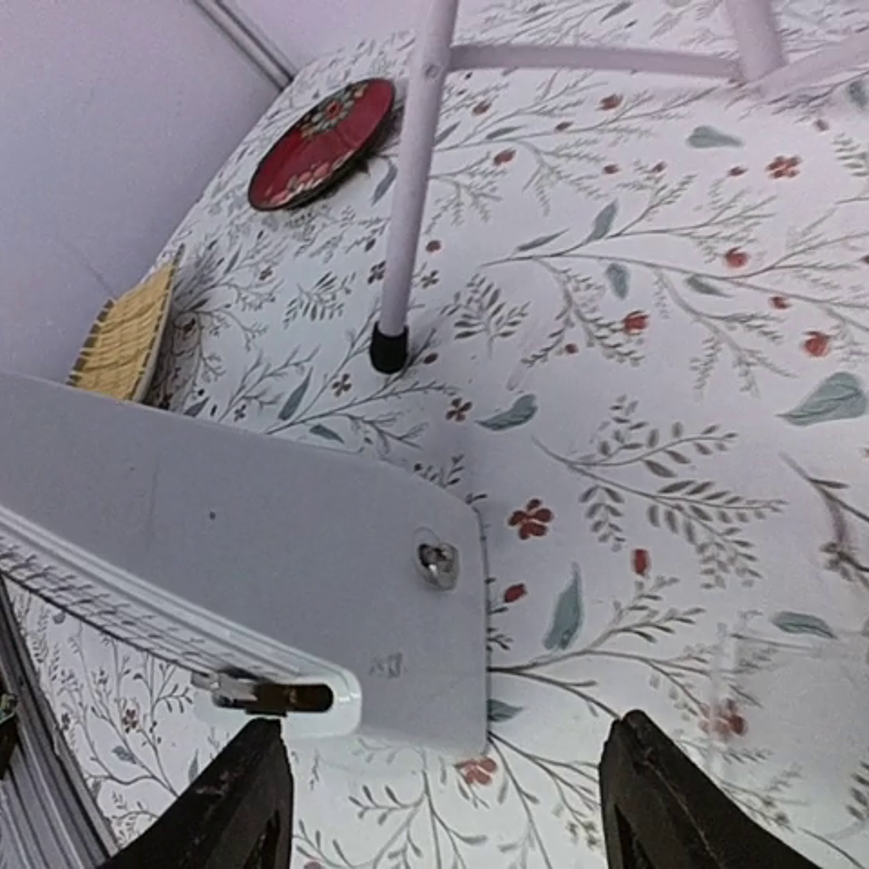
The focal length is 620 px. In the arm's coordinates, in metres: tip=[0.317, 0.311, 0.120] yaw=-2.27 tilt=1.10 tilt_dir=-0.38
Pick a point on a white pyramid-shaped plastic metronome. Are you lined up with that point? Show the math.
White pyramid-shaped plastic metronome: pixel (308, 578)
Spot straight below the gripper: (628, 750)
Offset right in the image ≈ -0.060 m
Offset up in the image ≈ 0.050 m
Image right, in the arm's axes = (cos(yaw), sin(yaw)) = (cos(-2.27), sin(-2.27)) = (-0.644, -0.765)
Image up, in the arm's axes = (-sin(yaw), cos(yaw)) = (0.765, -0.644)
Move = offset right × image right + offset up × image up = -0.060 × (-0.644, -0.765) + 0.050 × (0.765, -0.644) = (0.077, 0.014) m
Target = tip + move = (0.317, 0.311) + (0.077, 0.014) = (0.394, 0.325) m
Length of the move = √(0.077² + 0.014²) = 0.078 m
Lined up (within 0.02 m)? 0.078 ≥ 0.02, so no
